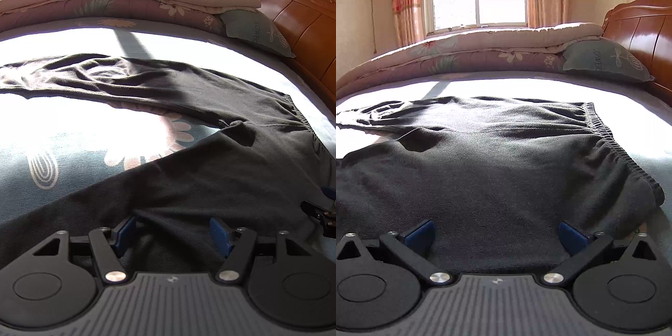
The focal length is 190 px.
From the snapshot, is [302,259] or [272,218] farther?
[272,218]

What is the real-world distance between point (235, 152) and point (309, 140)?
9.25 inches

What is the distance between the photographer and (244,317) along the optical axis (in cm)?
3.9

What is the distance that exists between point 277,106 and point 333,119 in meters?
0.468

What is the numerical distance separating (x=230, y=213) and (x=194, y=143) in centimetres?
10.5

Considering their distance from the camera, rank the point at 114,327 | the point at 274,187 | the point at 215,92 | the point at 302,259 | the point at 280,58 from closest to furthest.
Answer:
the point at 114,327 → the point at 302,259 → the point at 274,187 → the point at 215,92 → the point at 280,58

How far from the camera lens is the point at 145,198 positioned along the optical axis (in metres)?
0.177

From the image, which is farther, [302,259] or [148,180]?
[148,180]

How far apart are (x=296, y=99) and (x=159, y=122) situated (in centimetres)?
52.1

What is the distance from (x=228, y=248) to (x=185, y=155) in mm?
144

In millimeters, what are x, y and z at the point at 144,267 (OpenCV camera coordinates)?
(-20, 84, 145)

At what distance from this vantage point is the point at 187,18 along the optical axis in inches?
26.97

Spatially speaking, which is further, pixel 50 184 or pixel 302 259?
pixel 50 184

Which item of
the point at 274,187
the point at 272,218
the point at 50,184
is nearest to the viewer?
the point at 50,184

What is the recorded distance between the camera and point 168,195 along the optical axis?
0.188 m

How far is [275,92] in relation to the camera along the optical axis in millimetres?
441

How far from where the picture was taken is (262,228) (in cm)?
19.3

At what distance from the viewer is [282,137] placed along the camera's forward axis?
1.043 feet

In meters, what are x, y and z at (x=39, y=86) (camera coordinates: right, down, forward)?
(-0.210, -0.135, 0.244)

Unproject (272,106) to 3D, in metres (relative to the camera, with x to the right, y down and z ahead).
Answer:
(0.231, -0.137, 0.366)

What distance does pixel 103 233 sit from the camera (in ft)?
0.314

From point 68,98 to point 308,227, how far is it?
399 millimetres

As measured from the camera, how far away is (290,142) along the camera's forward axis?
1.039 feet
